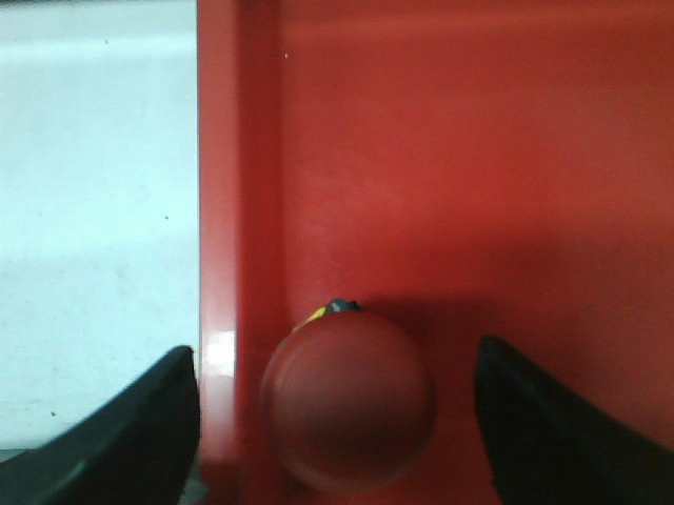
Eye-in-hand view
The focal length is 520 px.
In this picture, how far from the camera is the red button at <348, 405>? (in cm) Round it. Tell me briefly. Depth: 11 cm.
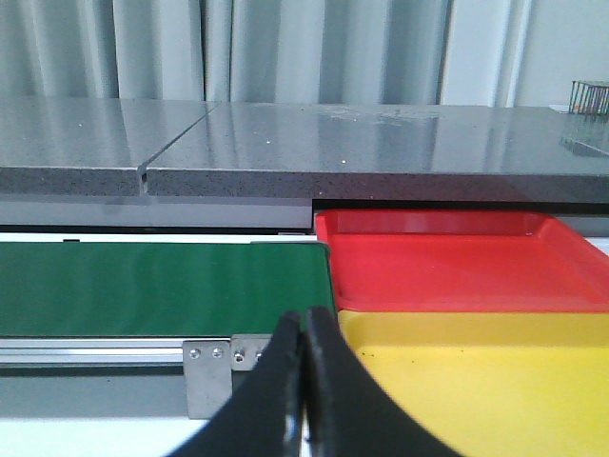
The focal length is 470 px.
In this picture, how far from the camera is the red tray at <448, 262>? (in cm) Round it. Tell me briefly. Depth: 57 cm.
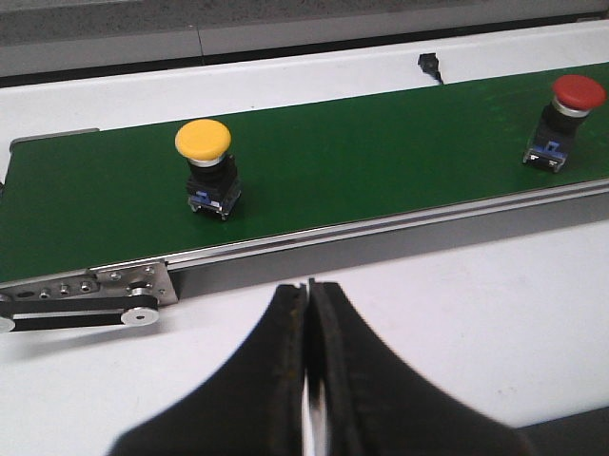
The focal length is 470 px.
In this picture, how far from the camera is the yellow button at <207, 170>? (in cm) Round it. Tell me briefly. Depth: 33 cm.
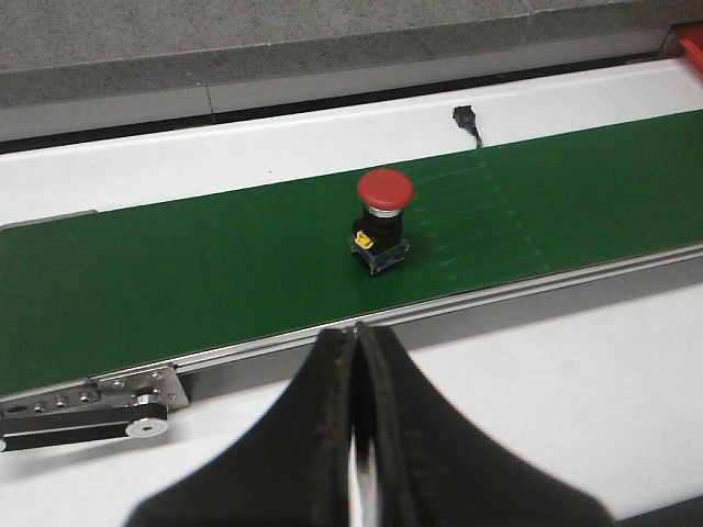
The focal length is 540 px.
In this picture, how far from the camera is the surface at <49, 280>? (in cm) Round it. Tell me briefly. Depth: 40 cm.
